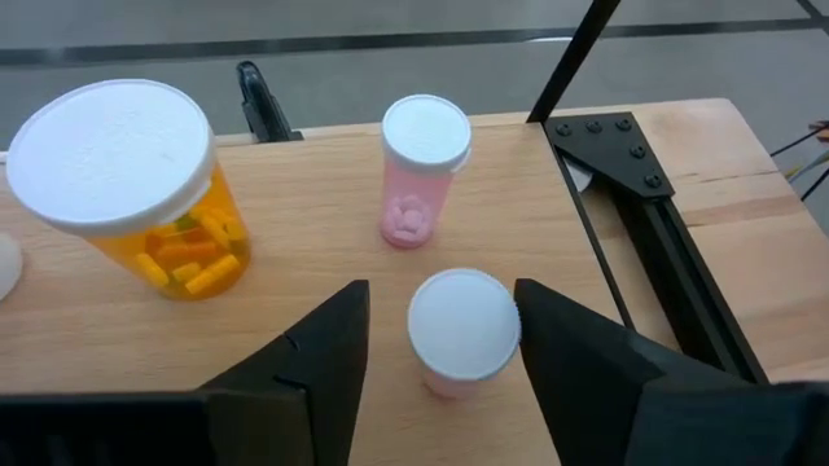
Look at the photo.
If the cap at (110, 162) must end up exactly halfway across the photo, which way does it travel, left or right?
Right.

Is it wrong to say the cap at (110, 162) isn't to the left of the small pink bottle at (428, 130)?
Yes.

